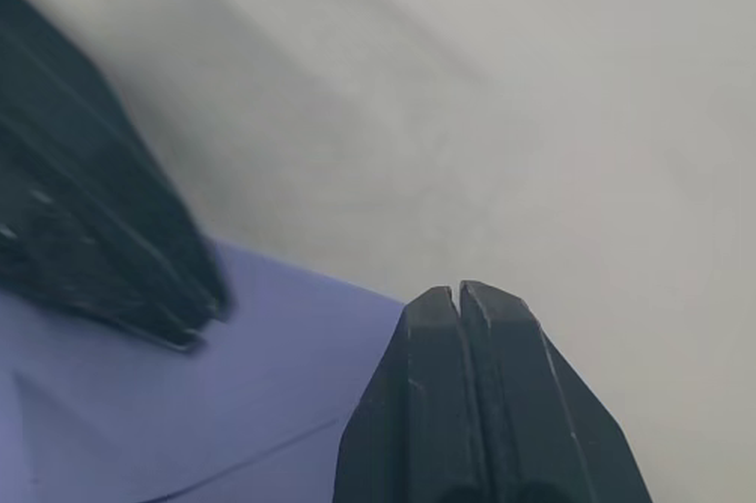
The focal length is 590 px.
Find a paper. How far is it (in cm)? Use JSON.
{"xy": [131, 422], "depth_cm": 8.8}
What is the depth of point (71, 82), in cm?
7.7
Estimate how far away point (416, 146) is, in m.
0.135
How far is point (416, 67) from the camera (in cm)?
14.9
